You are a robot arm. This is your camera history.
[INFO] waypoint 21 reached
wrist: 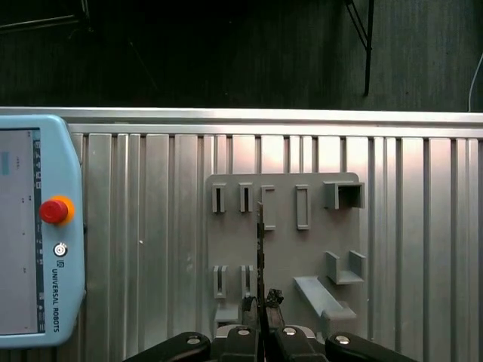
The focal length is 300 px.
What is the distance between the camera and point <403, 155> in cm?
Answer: about 41.7cm
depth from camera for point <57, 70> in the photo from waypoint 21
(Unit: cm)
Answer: about 121.1cm
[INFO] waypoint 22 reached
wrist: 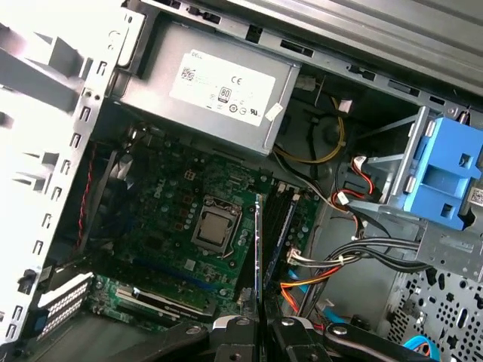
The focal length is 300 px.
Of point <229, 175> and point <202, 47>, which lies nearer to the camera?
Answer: point <202, 47>
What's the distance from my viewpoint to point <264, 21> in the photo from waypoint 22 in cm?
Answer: about 23.3cm
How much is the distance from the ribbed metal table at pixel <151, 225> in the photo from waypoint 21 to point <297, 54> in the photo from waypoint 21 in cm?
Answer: about 108.8cm
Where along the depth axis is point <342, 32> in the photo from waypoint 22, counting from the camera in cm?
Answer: about 22.7cm
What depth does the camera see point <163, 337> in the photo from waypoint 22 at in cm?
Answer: about 10.0cm
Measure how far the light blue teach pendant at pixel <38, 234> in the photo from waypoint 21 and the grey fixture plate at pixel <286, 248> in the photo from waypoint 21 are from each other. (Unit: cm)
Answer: about 32.0cm
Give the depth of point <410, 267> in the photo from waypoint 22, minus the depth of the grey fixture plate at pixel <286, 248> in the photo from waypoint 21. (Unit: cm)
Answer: -11.8cm
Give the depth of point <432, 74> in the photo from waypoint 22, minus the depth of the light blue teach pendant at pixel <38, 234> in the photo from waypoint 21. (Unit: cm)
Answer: -15.0cm
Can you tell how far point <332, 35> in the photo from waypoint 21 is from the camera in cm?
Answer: about 124.8cm
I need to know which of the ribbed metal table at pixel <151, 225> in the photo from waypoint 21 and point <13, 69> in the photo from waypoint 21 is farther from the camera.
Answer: point <13, 69> in the photo from waypoint 21
